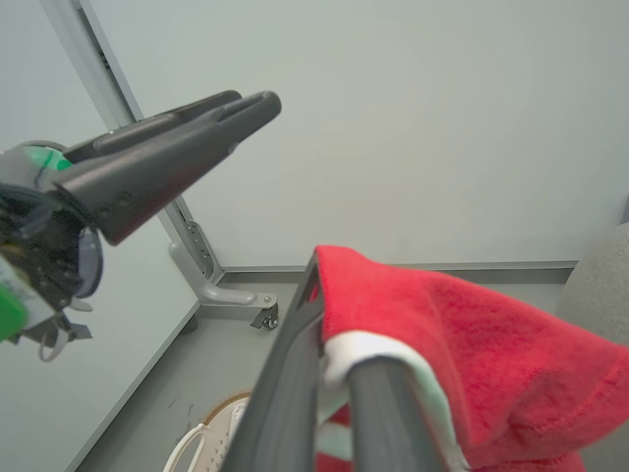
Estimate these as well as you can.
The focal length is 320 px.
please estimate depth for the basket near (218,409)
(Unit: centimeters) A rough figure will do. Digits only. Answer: 48
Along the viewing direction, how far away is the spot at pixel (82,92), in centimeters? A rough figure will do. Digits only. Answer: 57
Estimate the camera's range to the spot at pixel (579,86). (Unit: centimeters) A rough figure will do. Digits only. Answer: 47
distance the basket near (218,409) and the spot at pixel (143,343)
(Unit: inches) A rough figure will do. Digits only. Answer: 11
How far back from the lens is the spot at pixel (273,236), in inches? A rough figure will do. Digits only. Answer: 32
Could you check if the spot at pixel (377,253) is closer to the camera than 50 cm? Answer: no
